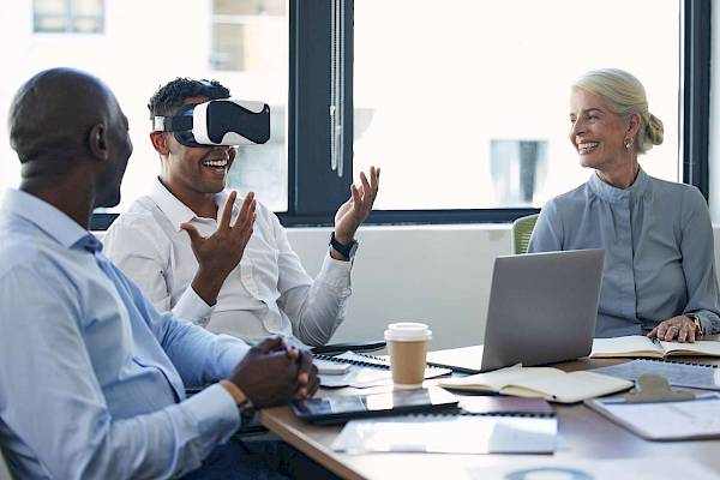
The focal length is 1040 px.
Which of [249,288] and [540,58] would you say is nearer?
[249,288]

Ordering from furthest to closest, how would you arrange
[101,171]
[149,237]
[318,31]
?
[318,31] → [149,237] → [101,171]

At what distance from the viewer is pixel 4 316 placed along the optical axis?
1.47 meters

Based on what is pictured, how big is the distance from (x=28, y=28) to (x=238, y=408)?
2.01 m

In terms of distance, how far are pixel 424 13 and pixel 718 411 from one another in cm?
227

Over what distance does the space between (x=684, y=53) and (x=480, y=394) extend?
8.46ft

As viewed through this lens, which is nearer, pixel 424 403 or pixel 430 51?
pixel 424 403

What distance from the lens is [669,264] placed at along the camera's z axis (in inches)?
111

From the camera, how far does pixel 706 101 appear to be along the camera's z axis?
400cm

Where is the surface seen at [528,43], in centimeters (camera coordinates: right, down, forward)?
(62, -72, 383)

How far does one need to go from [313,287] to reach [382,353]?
545mm

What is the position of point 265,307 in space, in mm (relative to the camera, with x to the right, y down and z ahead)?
(-244, 175, 2678)

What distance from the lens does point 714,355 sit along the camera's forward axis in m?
2.25

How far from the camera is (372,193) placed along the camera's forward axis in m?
2.70

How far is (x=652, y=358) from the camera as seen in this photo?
2238 mm

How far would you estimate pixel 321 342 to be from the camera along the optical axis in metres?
2.79

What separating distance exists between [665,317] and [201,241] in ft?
4.20

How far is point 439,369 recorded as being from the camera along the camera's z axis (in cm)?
210

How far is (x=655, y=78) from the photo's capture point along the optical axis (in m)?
4.01

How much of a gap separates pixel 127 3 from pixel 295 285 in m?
1.16

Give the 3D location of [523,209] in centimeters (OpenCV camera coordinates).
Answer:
(61, -11, 384)

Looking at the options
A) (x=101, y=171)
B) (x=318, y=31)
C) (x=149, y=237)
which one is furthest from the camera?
(x=318, y=31)

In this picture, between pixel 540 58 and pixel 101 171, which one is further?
pixel 540 58
